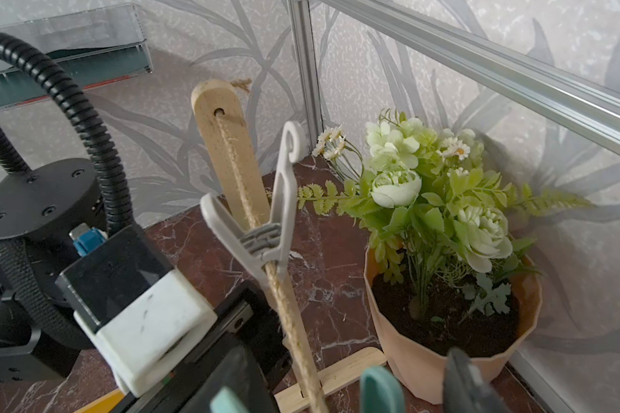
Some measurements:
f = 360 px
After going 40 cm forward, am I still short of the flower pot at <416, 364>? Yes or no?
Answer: no
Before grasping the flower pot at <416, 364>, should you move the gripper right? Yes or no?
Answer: yes
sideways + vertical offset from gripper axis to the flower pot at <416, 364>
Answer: 7.9 cm right, 28.1 cm down
